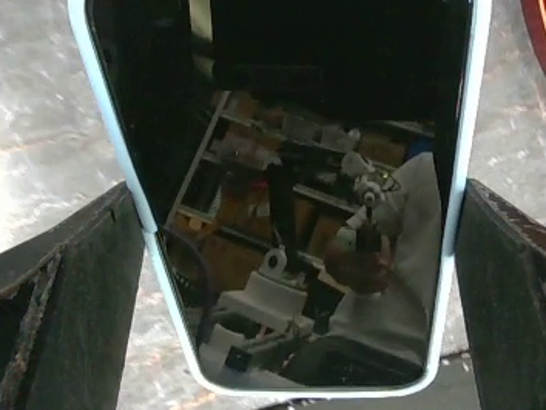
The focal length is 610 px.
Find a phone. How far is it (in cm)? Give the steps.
Pixel: (284, 65)
Opposite edges: (121, 165), (469, 151)
Size in pixels = √((469 − 121)² + (165 − 151)²) = 348 px
Real size ≈ 7.4 cm
Depth = focal length × real size ÷ size in pixels = 610 × 7.4 ÷ 348 = 13.0 cm
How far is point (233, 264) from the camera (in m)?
0.151
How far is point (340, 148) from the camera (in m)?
0.130
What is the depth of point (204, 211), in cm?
14.1
